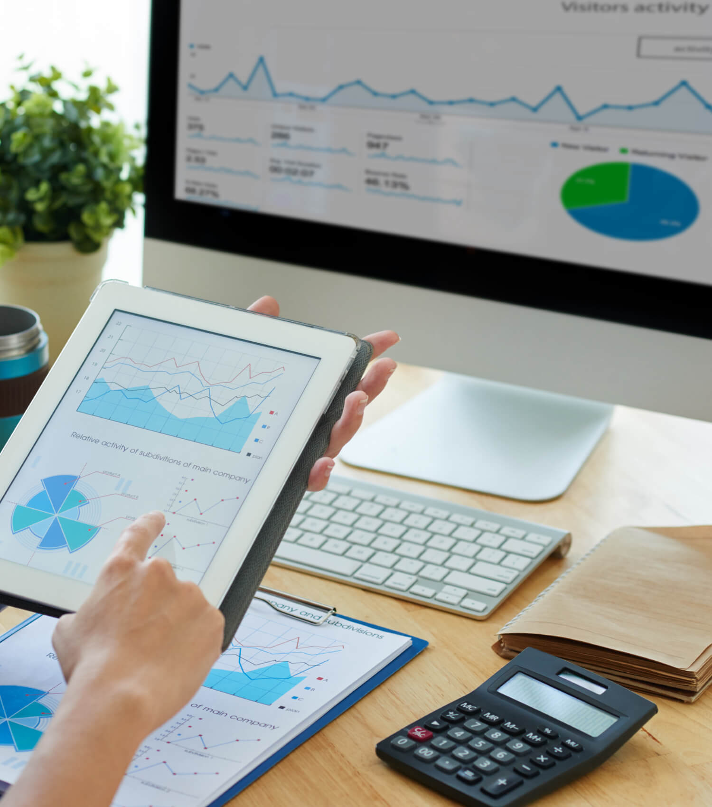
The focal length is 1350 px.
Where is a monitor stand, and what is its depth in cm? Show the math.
Position in the image: (486, 439)
Edge pixels: (345, 446), (602, 434)
Apparent size = √((602 - 345)² + (446 - 434)²) = 257 px
Actual size ≈ 23.9 cm
Distance = focal length · actual size / apparent size = 1350 · 23.9 / 257 = 125.5 cm
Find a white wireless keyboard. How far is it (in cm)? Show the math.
Position in the image: (416, 546)
Edge pixels: (288, 530), (562, 556)
Apparent size = √((562 - 288)² + (556 - 530)²) = 275 px
Actual size ≈ 21.4 cm
Distance = focal length · actual size / apparent size = 1350 · 21.4 / 275 = 105.1 cm
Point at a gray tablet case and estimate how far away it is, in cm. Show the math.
Position in the image: (288, 502)
Edge pixels: (223, 650), (368, 342)
Apparent size = √((368 - 223)² + (650 - 342)²) = 340 px
Actual size ≈ 22.0 cm
Distance = focal length · actual size / apparent size = 1350 · 22.0 / 340 = 87.4 cm
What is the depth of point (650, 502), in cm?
118.3
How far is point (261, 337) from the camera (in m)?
0.941
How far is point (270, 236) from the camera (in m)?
1.224
